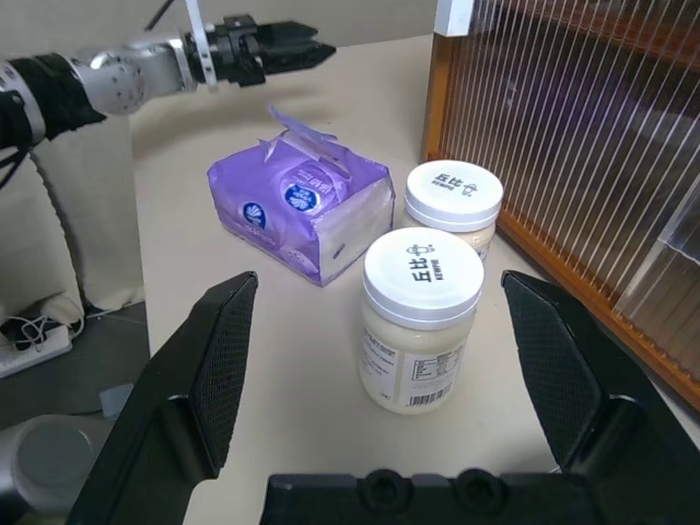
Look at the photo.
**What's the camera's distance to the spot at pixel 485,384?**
10.3 in

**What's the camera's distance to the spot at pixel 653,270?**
9.6 in

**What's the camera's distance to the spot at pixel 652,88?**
8.5 in

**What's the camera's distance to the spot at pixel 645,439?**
2.5 in

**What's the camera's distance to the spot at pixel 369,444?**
9.2 in

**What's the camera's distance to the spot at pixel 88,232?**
41.4 in

